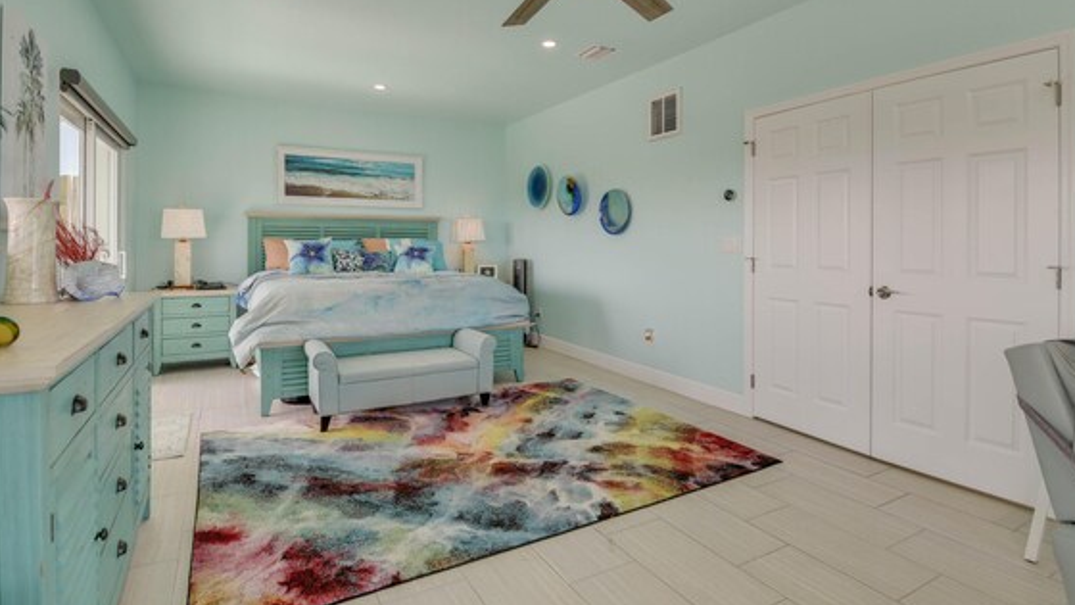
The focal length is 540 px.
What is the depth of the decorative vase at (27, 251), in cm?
181.2
